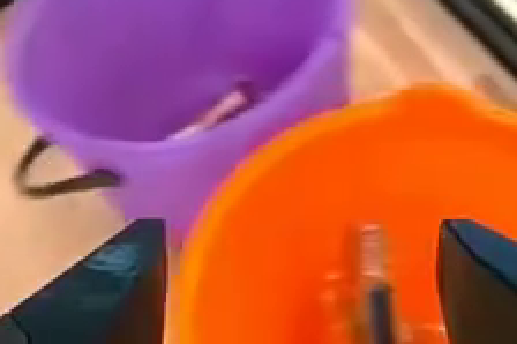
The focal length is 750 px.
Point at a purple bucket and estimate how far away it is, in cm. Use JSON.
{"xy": [204, 12], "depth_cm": 46.7}
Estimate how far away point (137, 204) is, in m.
0.371
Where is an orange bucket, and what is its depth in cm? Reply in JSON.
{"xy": [421, 158], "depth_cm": 30.9}
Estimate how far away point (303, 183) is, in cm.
30.7
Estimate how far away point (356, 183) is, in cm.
31.7
